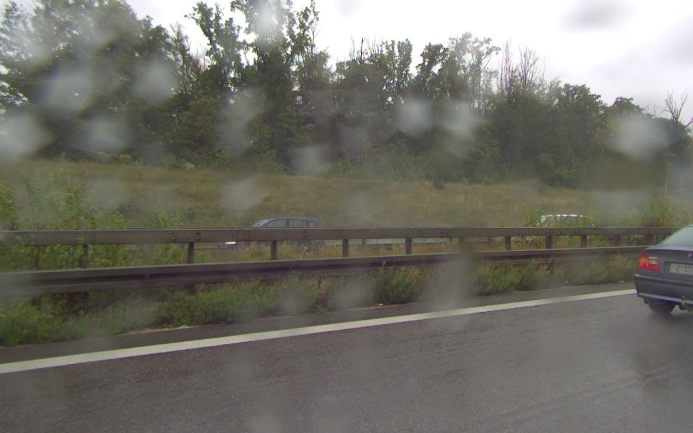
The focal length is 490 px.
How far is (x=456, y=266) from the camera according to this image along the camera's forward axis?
29.4ft

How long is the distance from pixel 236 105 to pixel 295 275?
2251 inches

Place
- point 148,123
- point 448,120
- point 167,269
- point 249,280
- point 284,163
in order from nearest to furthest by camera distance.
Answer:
point 167,269, point 249,280, point 148,123, point 284,163, point 448,120

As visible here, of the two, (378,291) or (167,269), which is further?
(378,291)

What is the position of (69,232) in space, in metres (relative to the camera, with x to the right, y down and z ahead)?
(-3.44, 0.19, 5.94)

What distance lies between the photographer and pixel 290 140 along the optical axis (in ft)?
182

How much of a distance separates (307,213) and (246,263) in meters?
28.6

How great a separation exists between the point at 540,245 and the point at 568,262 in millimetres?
1231

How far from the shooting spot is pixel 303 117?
66.0 m

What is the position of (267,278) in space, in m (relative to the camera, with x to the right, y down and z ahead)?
(-1.20, 0.92, 7.39)

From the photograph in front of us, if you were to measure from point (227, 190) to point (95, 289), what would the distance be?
29333 mm

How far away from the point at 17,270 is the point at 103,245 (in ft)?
3.50

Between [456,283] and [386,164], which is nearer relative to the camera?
[456,283]

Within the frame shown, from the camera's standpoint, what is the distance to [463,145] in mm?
68784

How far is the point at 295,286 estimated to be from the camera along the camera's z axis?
7.13 m

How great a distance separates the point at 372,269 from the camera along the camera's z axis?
26.3ft

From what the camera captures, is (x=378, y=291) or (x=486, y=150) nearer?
(x=378, y=291)

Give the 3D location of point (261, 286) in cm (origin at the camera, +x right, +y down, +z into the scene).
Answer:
(-123, 97, 705)

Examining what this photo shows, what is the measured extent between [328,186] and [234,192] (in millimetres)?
8971

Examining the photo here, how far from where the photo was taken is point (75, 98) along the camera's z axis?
151ft

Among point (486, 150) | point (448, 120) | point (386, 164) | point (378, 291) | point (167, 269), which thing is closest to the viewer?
point (167, 269)

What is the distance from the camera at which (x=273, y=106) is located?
55.3m

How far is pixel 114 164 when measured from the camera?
35.2 m
